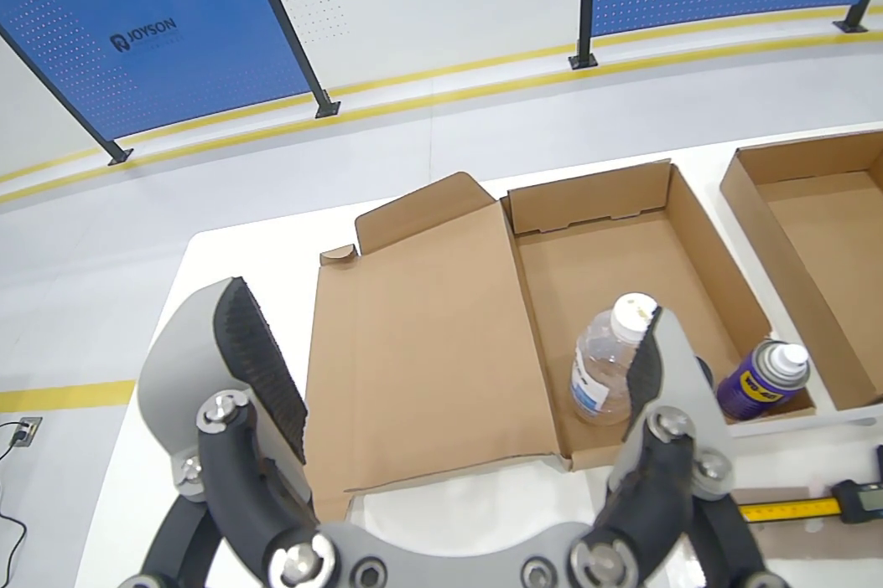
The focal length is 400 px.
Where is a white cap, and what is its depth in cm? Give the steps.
Pixel: (632, 314)
Edges: (621, 340), (640, 293)
Size in pixels = √((640 − 621)² + (340 − 293)²) = 51 px
Physical size ≈ 3.4 cm
Distance from the camera = focal length × physical size / size in pixels = 400 × 3.4 / 51 = 26.7 cm
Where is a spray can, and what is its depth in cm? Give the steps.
Pixel: (774, 373)
Edges: (746, 356), (780, 401)
Size in pixels = √((780 − 746)² + (401 − 356)²) = 56 px
Physical size ≈ 4.5 cm
Distance from the camera = focal length × physical size / size in pixels = 400 × 4.5 / 56 = 32.1 cm
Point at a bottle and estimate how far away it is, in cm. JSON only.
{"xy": [606, 348], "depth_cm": 29.5}
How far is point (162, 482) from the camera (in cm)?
44.7
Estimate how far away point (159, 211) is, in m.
2.04
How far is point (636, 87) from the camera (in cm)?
200.2
